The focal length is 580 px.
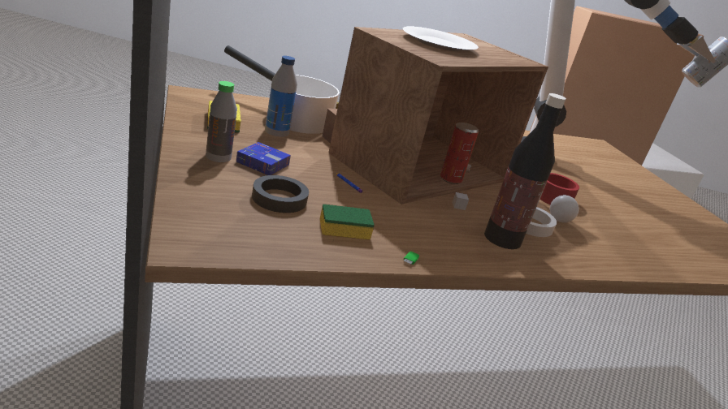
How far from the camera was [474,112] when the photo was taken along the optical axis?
1.459 metres

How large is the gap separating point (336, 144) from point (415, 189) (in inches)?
8.51

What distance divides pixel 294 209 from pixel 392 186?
23.9 cm

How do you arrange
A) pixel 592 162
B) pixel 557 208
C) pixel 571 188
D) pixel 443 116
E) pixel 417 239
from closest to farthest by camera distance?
pixel 417 239 → pixel 557 208 → pixel 571 188 → pixel 443 116 → pixel 592 162

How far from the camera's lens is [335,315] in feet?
6.932

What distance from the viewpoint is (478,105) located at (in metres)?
1.446

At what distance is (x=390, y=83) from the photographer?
45.72 inches

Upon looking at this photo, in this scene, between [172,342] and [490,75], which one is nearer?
[490,75]

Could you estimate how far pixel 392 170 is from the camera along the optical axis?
3.927 ft

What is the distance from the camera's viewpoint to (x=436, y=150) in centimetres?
148.9

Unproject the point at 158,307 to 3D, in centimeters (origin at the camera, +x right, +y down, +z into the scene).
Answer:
(-69.7, 34.8, 194.6)

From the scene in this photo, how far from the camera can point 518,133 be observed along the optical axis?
54.05 inches

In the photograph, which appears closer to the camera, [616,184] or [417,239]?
[417,239]

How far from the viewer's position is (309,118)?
1409mm

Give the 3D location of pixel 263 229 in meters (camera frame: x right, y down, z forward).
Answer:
(-0.173, 0.043, 0.991)

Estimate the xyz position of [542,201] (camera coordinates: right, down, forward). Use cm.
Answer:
(42.5, -0.7, 136.9)

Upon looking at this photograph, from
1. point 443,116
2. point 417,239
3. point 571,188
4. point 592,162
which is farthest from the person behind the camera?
point 592,162

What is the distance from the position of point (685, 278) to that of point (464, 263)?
49.7 centimetres

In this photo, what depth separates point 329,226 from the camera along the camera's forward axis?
100.9 centimetres

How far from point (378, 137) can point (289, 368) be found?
94.4 centimetres

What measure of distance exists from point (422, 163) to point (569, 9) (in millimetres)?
562

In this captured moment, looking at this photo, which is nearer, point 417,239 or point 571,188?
point 417,239

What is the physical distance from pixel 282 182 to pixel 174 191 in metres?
0.203
